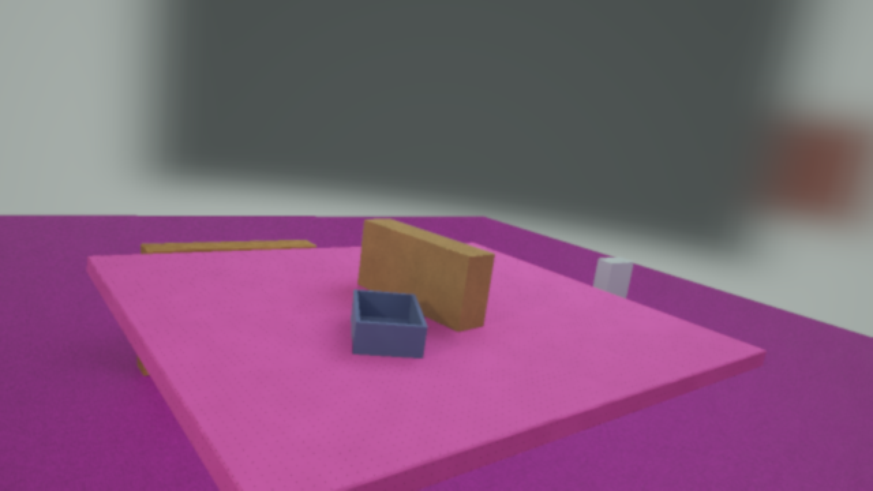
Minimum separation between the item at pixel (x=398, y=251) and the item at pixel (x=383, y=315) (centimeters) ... 4
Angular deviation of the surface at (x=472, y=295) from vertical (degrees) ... 0
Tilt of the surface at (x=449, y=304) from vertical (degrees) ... 0
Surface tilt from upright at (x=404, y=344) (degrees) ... 0
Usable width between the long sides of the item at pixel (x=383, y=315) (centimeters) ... 8
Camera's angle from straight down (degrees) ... 78
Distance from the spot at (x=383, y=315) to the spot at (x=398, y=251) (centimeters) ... 13
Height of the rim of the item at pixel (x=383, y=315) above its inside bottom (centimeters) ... 4
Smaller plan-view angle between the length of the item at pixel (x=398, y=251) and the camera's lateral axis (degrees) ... 46
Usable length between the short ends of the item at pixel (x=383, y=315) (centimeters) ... 13
